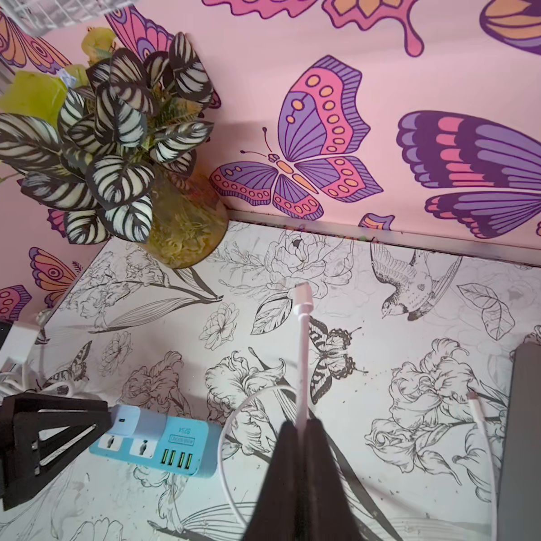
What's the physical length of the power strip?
109 millimetres
